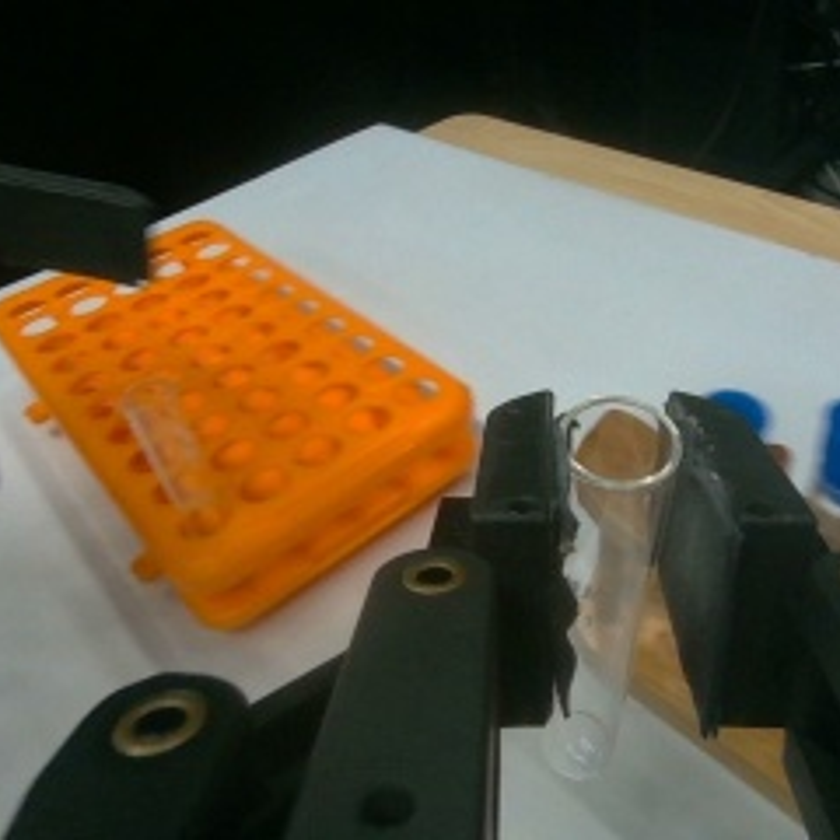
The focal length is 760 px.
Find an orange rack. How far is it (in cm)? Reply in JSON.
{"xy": [250, 435], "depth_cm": 28.5}
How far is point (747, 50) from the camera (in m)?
1.430
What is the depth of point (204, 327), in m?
0.346
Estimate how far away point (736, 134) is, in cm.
158.0
